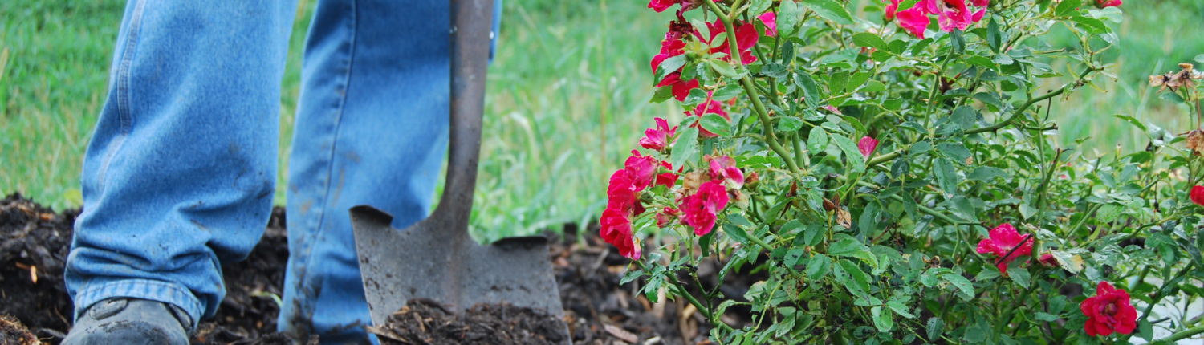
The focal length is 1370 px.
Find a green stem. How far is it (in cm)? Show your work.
Pixel: (1030, 105)
Edges: (967, 134), (1096, 69)
Apparent size = √((1096 − 967)² + (134 − 69)²) = 144 px
True size ≈ 13.6 cm
Distance from the camera = focal length × true size / apparent size = 1370 × 13.6 / 144 = 129.4 cm
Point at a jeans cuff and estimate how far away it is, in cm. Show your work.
Pixel: (141, 294)
Edges: (76, 294), (200, 301)
Apparent size = √((200 − 76)² + (301 − 294)²) = 124 px
True size ≈ 14.1 cm
Distance from the camera = focal length × true size / apparent size = 1370 × 14.1 / 124 = 155.8 cm
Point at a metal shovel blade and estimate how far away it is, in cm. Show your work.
Pixel: (448, 265)
Edges: (359, 253), (554, 282)
Apparent size = √((554 − 359)² + (282 − 253)²) = 197 px
True size ≈ 26.3 cm
Distance from the camera = focal length × true size / apparent size = 1370 × 26.3 / 197 = 182.9 cm
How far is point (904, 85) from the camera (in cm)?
144.9
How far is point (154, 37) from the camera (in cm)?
153.0
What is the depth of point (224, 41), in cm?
156.2
